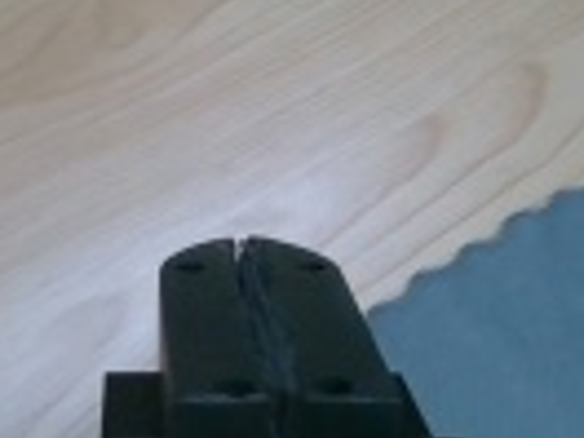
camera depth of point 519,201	21.6 cm
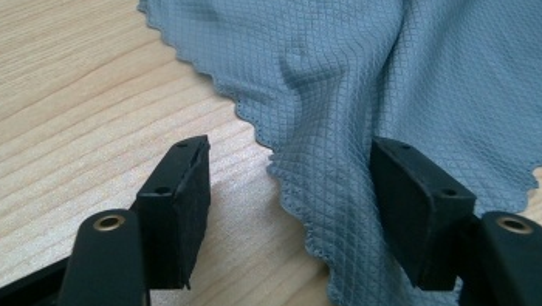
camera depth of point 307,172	9.0 cm
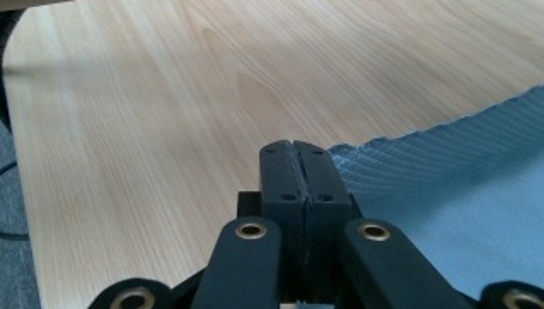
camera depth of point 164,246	16.9 cm
